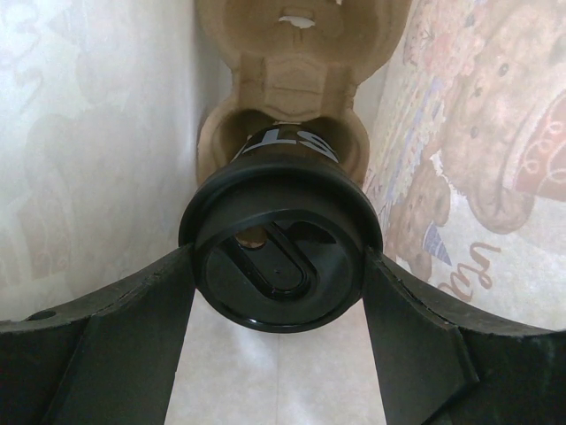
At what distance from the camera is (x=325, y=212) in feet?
0.414

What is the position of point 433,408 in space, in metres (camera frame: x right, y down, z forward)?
(0.031, 0.042, 0.074)

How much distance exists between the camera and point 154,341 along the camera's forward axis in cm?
10.3

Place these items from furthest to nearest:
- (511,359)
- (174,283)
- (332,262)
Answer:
(332,262), (174,283), (511,359)

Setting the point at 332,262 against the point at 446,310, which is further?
the point at 332,262

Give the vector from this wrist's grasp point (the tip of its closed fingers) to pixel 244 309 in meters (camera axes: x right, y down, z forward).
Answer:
(-0.015, 0.025, 0.006)

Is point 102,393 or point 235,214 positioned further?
point 235,214

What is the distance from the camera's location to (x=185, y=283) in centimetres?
13.1

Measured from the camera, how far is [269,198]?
0.126 meters

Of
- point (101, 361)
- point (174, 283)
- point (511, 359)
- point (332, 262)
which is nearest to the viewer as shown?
point (511, 359)

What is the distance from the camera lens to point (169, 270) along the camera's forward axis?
0.378ft

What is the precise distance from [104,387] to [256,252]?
0.247 feet

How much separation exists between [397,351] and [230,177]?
0.083m

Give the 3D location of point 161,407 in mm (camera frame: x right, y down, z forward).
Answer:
(-41, 63, 110)

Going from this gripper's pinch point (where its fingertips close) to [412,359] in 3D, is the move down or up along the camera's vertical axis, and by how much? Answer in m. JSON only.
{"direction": "down", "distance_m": 0.018}

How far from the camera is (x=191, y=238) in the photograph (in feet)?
0.478

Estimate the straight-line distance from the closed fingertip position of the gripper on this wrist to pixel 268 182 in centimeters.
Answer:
3.4

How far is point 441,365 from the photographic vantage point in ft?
0.225

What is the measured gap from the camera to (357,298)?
15.1cm

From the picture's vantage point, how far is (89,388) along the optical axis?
0.233 feet

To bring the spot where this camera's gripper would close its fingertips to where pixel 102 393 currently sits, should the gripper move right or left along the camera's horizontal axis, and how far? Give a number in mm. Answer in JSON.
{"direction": "left", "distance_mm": 36}

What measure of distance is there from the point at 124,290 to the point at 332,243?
0.247 ft

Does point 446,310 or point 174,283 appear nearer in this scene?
point 446,310

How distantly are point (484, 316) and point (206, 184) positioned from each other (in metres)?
0.103

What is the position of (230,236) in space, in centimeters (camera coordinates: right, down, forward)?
(-2.3, 1.0, 13.7)

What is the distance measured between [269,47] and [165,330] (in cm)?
15.9

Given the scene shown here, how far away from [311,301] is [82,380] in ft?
0.317
